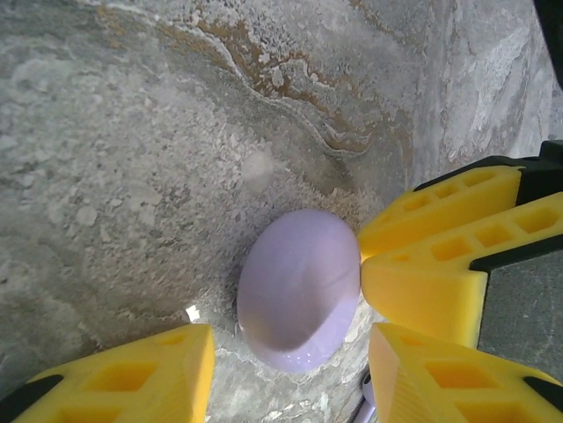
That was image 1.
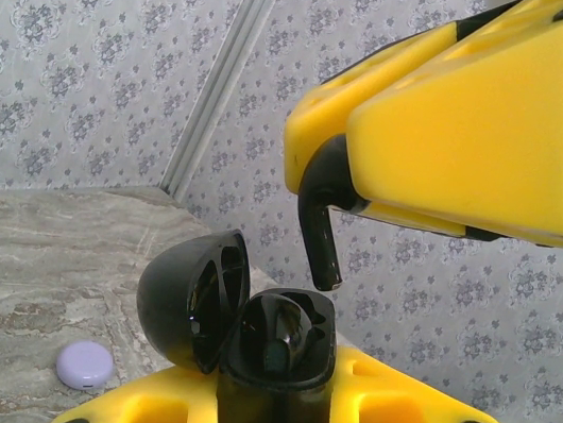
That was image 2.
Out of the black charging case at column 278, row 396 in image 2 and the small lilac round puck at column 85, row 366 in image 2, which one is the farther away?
It's the small lilac round puck.
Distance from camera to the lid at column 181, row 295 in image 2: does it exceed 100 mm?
no
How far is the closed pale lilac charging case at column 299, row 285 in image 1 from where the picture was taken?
Maybe 94 mm.
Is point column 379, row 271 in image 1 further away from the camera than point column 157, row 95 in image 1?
yes
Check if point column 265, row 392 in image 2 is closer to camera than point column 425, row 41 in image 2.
yes
